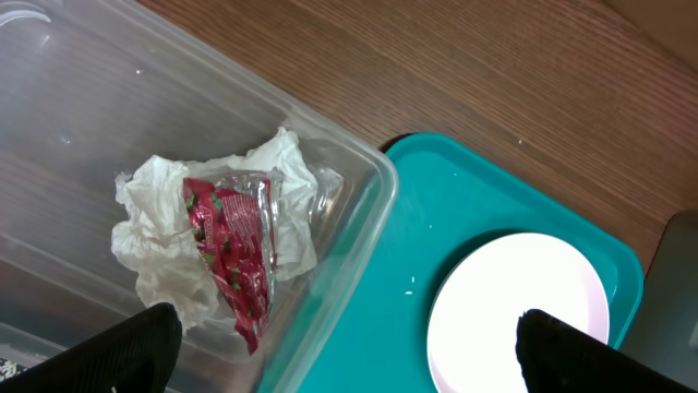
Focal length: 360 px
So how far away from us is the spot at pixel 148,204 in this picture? roughly 240 millimeters
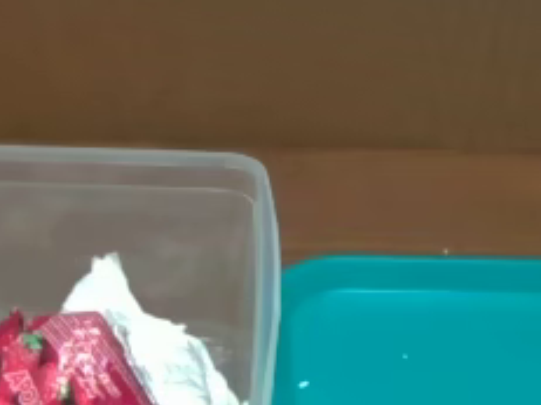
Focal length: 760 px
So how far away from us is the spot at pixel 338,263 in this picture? roughly 435 millimeters
